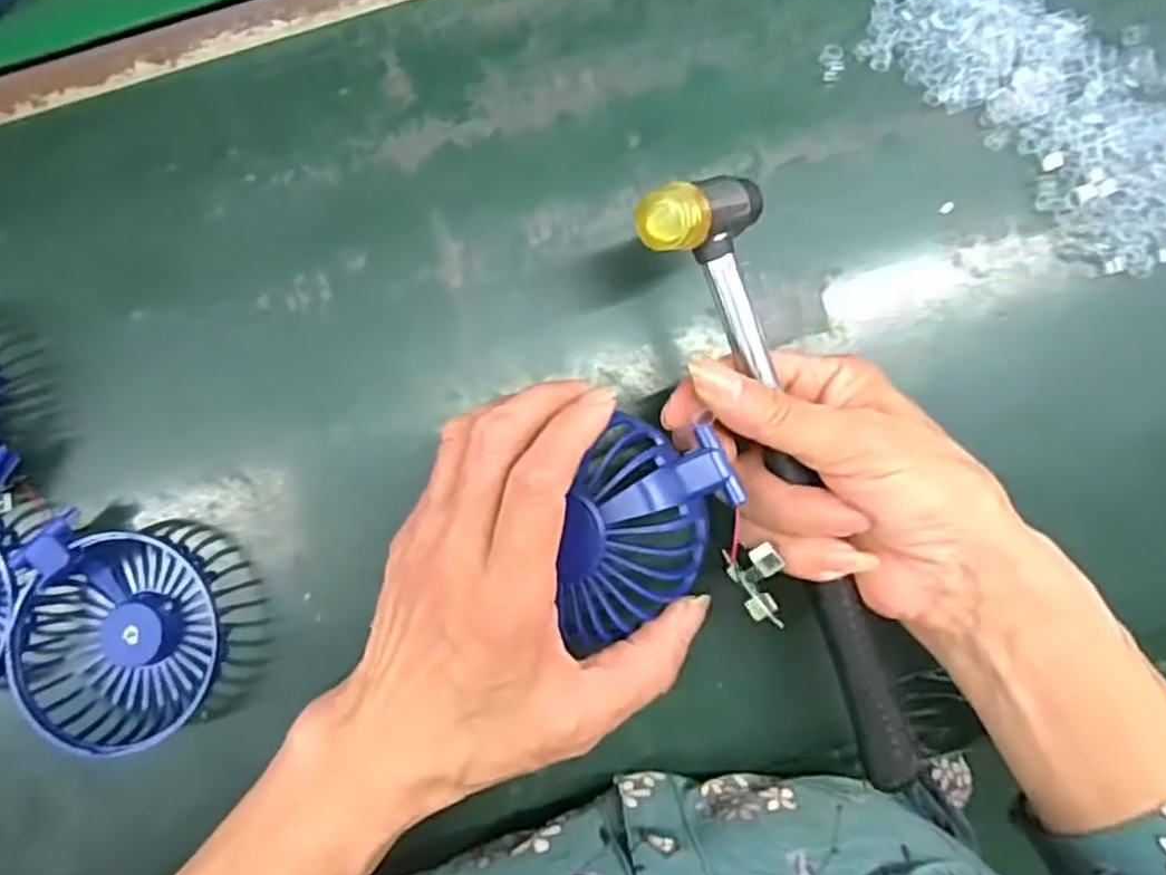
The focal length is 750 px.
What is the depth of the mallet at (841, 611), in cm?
27.9
